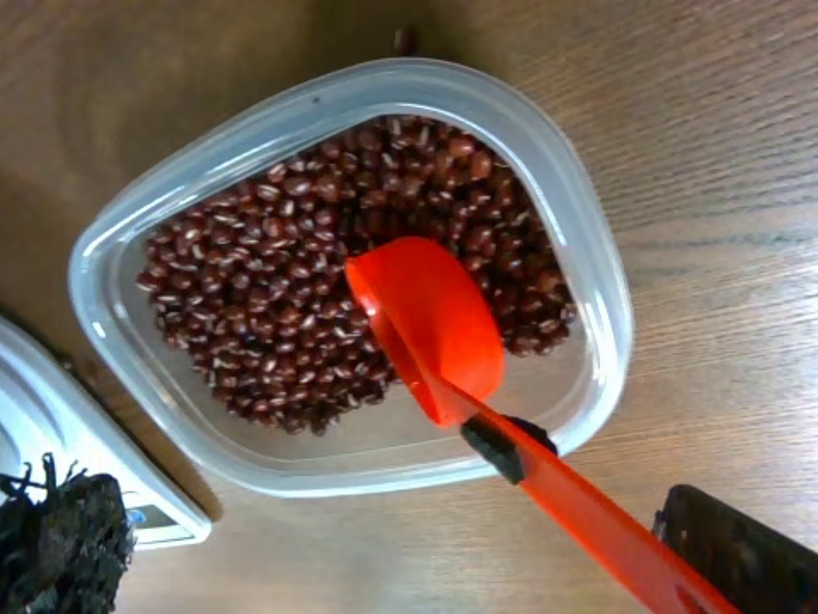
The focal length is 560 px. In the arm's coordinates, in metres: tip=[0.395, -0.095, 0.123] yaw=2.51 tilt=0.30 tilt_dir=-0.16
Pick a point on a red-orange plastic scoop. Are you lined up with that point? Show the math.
Red-orange plastic scoop: pixel (414, 290)
Where the gripper would land: (469, 291)
Offset right in the picture ≈ -0.014 m
Offset up in the picture ≈ 0.001 m
Picture right, in the arm's axes = (cos(yaw), sin(yaw)) = (cos(2.51), sin(2.51)) = (-0.807, 0.590)
Picture up, in the arm's axes = (-sin(yaw), cos(yaw)) = (-0.590, -0.807)
Move = offset right × picture right + offset up × picture up = -0.014 × (-0.807, 0.590) + 0.001 × (-0.590, -0.807) = (0.011, -0.009) m
Goal = tip + move = (0.395, -0.095) + (0.011, -0.009) = (0.406, -0.104) m
Length of the move = √(0.011² + (-0.009)²) = 0.014 m
Lined up (within 0.02 m)? 0.014 < 0.02, so yes
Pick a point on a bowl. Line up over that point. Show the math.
Bowl: pixel (385, 451)
Where the gripper would land: (469, 291)
Offset right in the picture ≈ -0.022 m
Offset up in the picture ≈ -0.060 m
Picture right, in the arm's axes = (cos(yaw), sin(yaw)) = (cos(2.51), sin(2.51)) = (-0.807, 0.590)
Picture up, in the arm's axes = (-sin(yaw), cos(yaw)) = (-0.590, -0.807)
Move = offset right × picture right + offset up × picture up = -0.022 × (-0.807, 0.590) + (-0.060) × (-0.590, -0.807) = (0.053, 0.035) m
Goal = tip + move = (0.395, -0.095) + (0.053, 0.035) = (0.448, -0.060) m
Length of the move = √(0.053² + 0.035²) = 0.064 m
Lined up before the move (within 0.02 m)? 0.064 ≥ 0.02, so no
